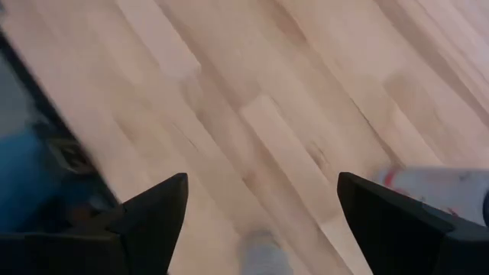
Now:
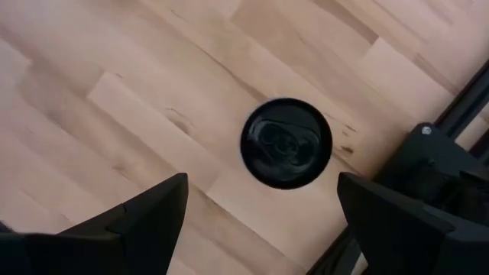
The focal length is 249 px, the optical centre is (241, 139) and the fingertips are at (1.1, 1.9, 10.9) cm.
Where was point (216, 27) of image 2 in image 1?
[369, 87]
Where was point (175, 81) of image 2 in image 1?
[322, 120]
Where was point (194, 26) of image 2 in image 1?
[351, 80]
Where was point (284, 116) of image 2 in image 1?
out of view
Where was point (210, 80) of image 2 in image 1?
[352, 128]
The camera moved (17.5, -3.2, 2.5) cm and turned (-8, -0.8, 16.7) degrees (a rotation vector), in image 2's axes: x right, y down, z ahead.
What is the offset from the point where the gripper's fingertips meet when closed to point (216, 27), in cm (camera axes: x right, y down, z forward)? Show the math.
In image 1: (369, 87)
Lens distortion: small
Without the rotation = (369, 87) rotated by (8, 0.8, -16.7) degrees = (353, 11)
Disparity in x = 353 - 216 = 137 px
Pixels from centre = 353 - 241 = 112 px
Depth = (focal length * move right - pixels from centre * move ahead) / disparity = (249 * 17.5 - 112 * 2.5) / 137 = (4357.5 - 280) / 137 = 4077.5 / 137 = 29.8 cm
Right of the camera = (x - centre x) * depth / focal length = (216 - 241) * 29.8 / 249 = -3.0 cm
Down from the camera = (y - centre y) * depth / focal length = (27 - 139) * 29.8 / 249 = -13.4 cm
Offset = (right, down, depth) - fingertips = (-3.0, -13.4, 29.8) - (1.1, 1.9, 10.9) = (-4.1, -15.3, 18.9) cm
Would the fingertips close on that exact spot? no
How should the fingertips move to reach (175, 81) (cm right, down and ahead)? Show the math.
In image 1: (322, 120)
Lens distortion: small
Without the rotation = (322, 120) rotated by (8, 0.8, -16.7) degrees = (314, 61)
Disparity in x = 314 - 175 = 139 px
Pixels from centre = 314 - 241 = 73 px
Depth = (focal length * move right - pixels from centre * move ahead) / disparity = (249 * 17.5 - 73 * 2.5) / 139 = (4357.5 - 182.5) / 139 = 4175 / 139 = 30.0 cm
Right of the camera = (x - centre x) * depth / focal length = (175 - 241) * 30.0 / 249 = -8.0 cm
Down from the camera = (y - centre y) * depth / focal length = (81 - 139) * 30.0 / 249 = -7.0 cm
Offset = (right, down, depth) - fingertips = (-8.0, -7.0, 30.0) - (1.1, 1.9, 10.9) = (-9.1, -8.9, 19.1) cm
Would the fingertips close on that exact spot? no
